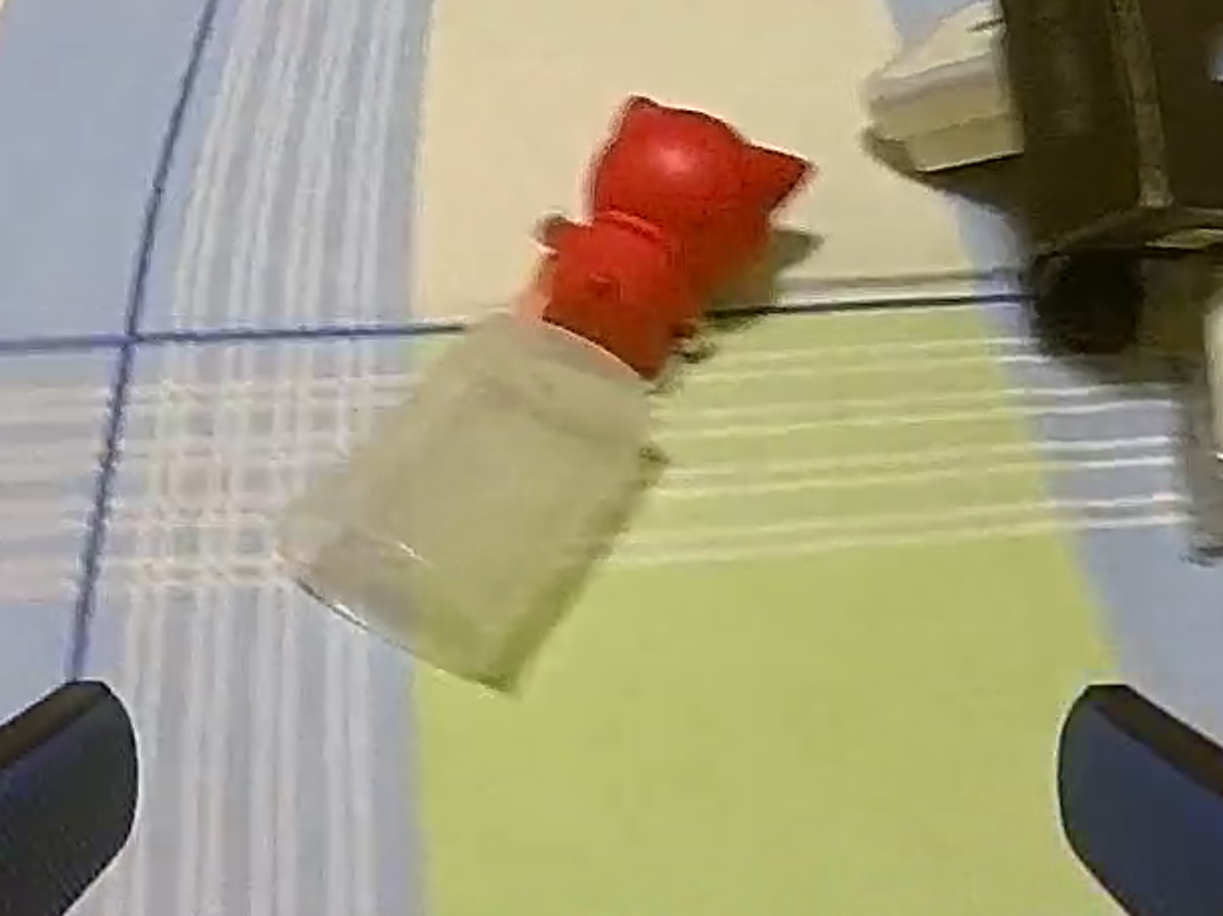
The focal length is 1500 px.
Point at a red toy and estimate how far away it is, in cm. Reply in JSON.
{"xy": [677, 199], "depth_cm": 34.8}
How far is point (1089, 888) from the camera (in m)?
0.265
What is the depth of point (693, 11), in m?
0.461
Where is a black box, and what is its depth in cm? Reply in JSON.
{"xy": [1213, 81], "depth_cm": 31.6}
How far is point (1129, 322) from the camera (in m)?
0.363
